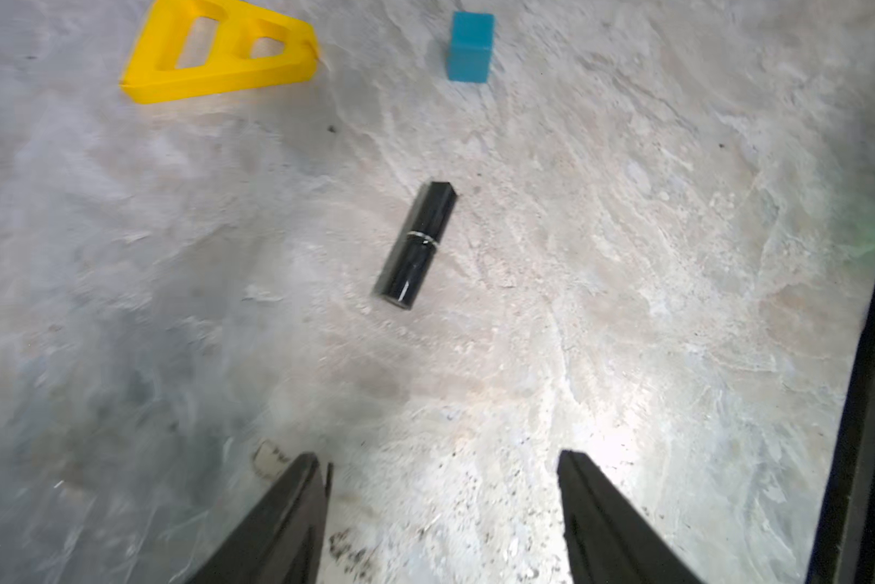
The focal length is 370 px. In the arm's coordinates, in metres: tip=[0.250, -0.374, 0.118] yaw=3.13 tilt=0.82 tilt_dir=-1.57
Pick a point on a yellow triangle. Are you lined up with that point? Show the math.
Yellow triangle: pixel (152, 82)
Going straight down, the gripper lands at: (444, 436)
Gap right in the picture ≈ -0.201 m
Gap up in the picture ≈ 0.213 m
Picture right, in the arm's axes = (cos(yaw), sin(yaw)) = (cos(3.13), sin(3.13)) = (-1.000, 0.012)
Picture up, in the arm's axes = (-sin(yaw), cos(yaw)) = (-0.012, -1.000)
Move = gap right × picture right + gap up × picture up = -0.201 × (-1.000, 0.012) + 0.213 × (-0.012, -1.000) = (0.198, -0.215) m
New position = tip + move = (0.250, -0.374) + (0.198, -0.215) = (0.448, -0.589) m
Length of the move = √(0.198² + (-0.215)²) = 0.292 m
Lined up (within 0.02 m)? 0.292 ≥ 0.02, so no
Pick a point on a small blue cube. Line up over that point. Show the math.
Small blue cube: pixel (471, 25)
Going straight down, the gripper lands at: (444, 436)
Gap right in the picture ≈ 0.020 m
Gap up in the picture ≈ 0.246 m
Picture right, in the arm's axes = (cos(yaw), sin(yaw)) = (cos(3.13), sin(3.13)) = (-1.000, 0.012)
Picture up, in the arm's axes = (-sin(yaw), cos(yaw)) = (-0.012, -1.000)
Move = gap right × picture right + gap up × picture up = 0.020 × (-1.000, 0.012) + 0.246 × (-0.012, -1.000) = (-0.023, -0.246) m
New position = tip + move = (0.250, -0.374) + (-0.023, -0.246) = (0.227, -0.620) m
Length of the move = √((-0.023)² + (-0.246)²) = 0.247 m
Already lined up (within 0.02 m)? 0.247 ≥ 0.02, so no
